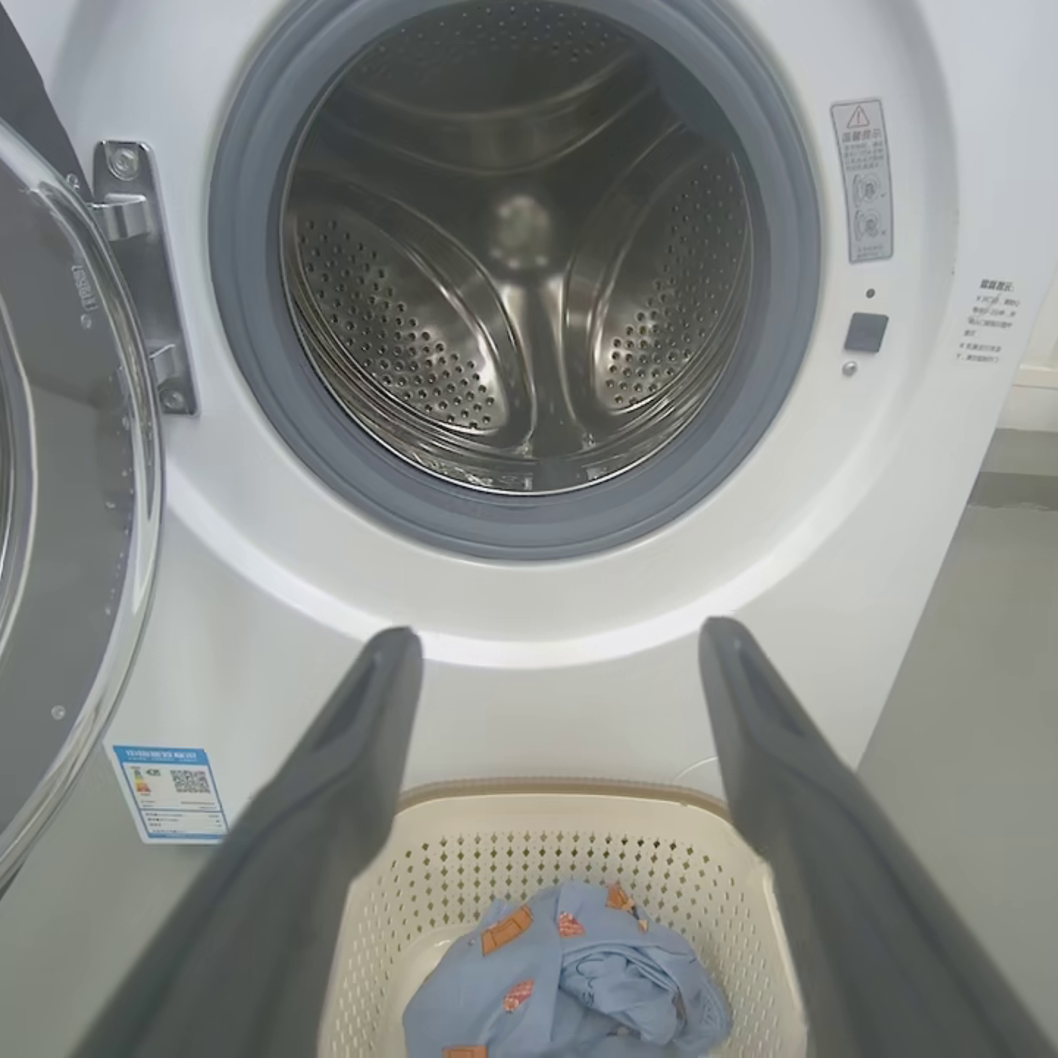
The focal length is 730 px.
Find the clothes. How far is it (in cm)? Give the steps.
Location: (565, 985)
Edges: (434, 969), (707, 969)
Apparent size = 707 − 434 = 273 px
Physical size ≈ 16.7 cm
Depth = focal length × physical size / apparent size = 730 × 16.7 / 273 = 44.7 cm
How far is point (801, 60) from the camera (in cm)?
32.9
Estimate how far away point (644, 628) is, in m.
0.483
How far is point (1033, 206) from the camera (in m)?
0.362
